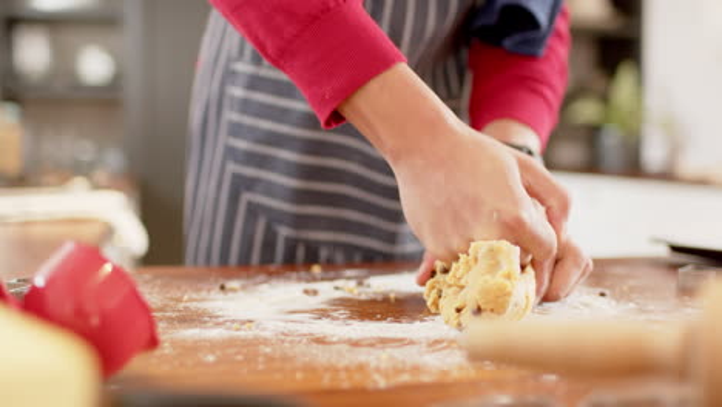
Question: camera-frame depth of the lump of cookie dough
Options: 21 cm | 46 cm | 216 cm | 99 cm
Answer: 99 cm

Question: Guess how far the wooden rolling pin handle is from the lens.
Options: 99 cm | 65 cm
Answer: 65 cm

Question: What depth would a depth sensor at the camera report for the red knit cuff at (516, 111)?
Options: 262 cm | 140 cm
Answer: 140 cm

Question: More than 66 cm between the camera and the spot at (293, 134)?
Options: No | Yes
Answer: Yes

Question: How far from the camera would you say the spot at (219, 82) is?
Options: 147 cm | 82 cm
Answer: 147 cm

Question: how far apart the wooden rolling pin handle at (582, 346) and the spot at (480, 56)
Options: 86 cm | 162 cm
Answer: 86 cm

